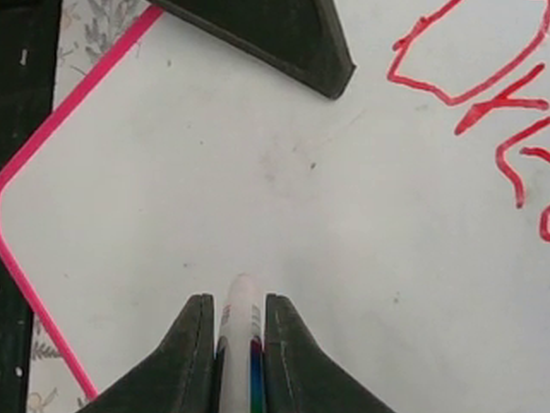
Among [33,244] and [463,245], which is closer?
[463,245]

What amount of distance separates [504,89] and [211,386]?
13.7 cm

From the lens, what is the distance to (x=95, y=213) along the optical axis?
273 mm

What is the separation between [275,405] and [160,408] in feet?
0.050

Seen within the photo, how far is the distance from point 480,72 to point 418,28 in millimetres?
24

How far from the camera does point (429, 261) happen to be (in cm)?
21.8

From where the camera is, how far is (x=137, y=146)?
26.1 cm

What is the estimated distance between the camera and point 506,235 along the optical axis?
0.207m

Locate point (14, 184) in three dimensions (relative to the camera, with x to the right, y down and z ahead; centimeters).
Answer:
(-11.3, -1.0, 28.8)

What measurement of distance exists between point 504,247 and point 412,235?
0.028 metres

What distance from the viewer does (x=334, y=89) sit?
0.718 feet

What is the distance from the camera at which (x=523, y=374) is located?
0.210 metres

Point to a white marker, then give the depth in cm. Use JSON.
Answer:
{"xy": [242, 371], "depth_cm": 11.5}

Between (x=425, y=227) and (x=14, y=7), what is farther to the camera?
(x=14, y=7)

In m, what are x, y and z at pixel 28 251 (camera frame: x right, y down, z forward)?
(-0.108, 0.020, 0.290)

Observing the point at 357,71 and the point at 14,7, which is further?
the point at 14,7

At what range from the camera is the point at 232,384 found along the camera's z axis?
109 millimetres

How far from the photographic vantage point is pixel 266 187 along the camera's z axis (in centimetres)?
24.1
